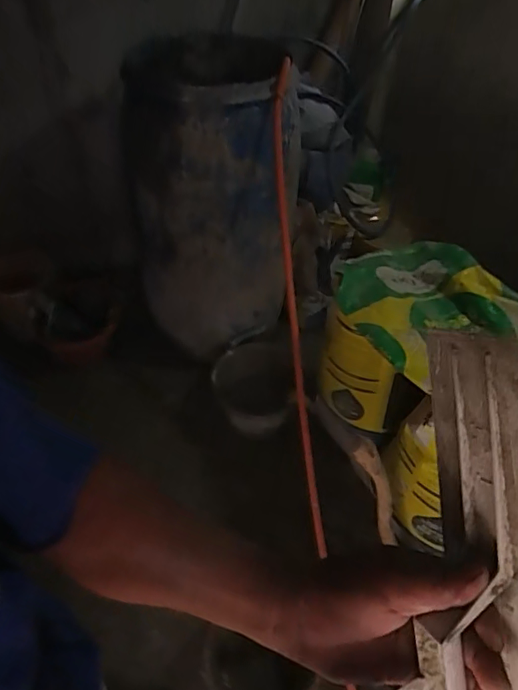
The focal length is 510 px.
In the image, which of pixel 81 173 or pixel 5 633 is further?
pixel 81 173

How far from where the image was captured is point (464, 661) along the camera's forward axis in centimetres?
30.9

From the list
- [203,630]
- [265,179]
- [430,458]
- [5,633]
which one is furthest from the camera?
[265,179]

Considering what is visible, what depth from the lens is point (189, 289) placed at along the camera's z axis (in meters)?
1.611

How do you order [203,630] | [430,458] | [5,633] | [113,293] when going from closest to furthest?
[5,633] < [430,458] < [203,630] < [113,293]

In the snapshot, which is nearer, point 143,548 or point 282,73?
point 143,548

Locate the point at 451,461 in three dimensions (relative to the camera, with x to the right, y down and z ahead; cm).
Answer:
(12.9, 7.8, 33.7)

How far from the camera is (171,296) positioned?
164.0 cm

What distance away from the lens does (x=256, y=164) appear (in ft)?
4.193

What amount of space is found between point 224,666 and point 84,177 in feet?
4.910

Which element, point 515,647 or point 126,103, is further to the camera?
point 126,103

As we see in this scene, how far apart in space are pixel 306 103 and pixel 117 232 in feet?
2.601

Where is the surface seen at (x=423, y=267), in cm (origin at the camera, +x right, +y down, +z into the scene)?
(41.2, -19.3, 126.5)

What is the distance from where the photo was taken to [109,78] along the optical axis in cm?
139.4

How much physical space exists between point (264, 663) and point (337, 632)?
3.123ft

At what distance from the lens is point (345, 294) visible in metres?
1.177

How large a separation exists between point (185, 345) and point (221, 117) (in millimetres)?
756

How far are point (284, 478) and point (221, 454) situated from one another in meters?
0.225

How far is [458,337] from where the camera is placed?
0.304 metres

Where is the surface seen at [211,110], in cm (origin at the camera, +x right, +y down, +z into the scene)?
(-11.0, -54.2, 116.7)

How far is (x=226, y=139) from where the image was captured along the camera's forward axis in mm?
1226

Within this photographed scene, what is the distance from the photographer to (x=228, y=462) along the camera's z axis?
1660mm

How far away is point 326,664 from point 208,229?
109.5 cm
